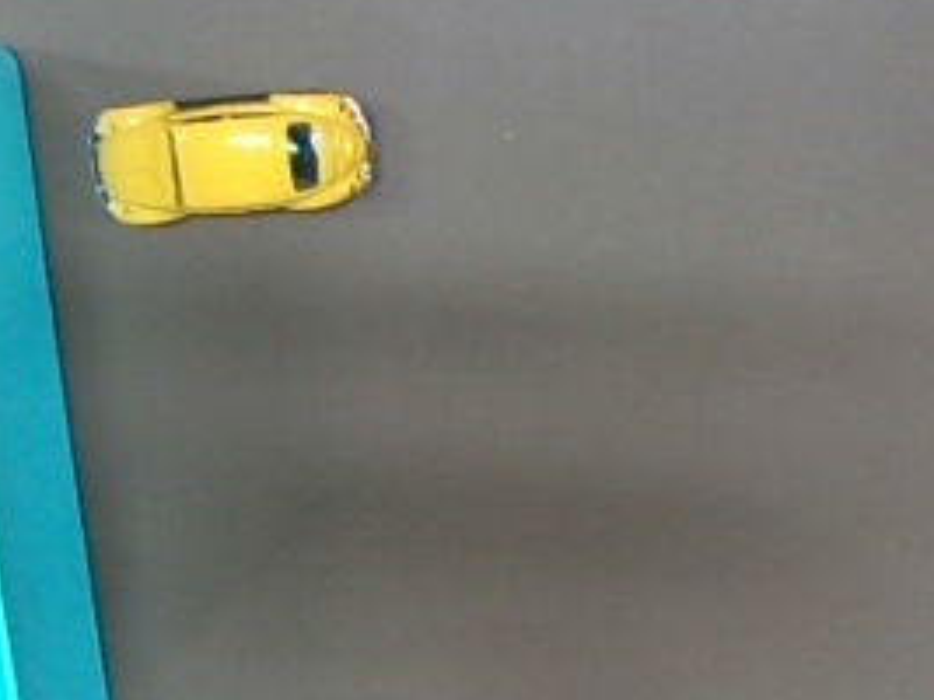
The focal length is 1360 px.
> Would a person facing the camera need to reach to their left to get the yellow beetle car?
no
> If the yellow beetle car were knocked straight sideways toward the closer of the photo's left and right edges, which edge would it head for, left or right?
left
